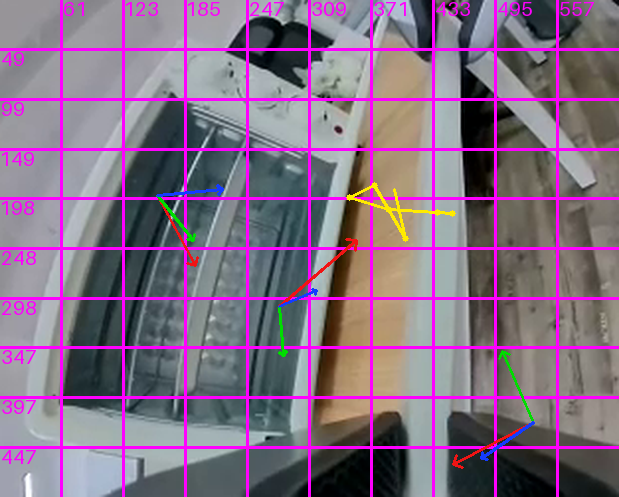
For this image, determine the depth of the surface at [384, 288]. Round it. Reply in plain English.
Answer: About 0.25 metres.
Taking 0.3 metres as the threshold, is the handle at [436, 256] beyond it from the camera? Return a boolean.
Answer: False
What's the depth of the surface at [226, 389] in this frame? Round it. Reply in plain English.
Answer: 0.48 metres.
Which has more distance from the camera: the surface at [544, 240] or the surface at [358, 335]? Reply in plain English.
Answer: the surface at [544, 240]
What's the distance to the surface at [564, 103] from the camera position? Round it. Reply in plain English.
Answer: Roughly 0.82 metres.
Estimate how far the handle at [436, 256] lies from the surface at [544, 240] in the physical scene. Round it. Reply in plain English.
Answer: roughly 0.99 metres
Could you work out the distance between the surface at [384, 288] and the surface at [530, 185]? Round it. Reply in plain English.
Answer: It comes to 1.04 metres.
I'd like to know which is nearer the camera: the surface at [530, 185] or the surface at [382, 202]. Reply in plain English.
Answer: The surface at [382, 202] sits closer.
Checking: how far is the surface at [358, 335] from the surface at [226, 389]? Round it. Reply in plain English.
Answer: ~0.32 metres
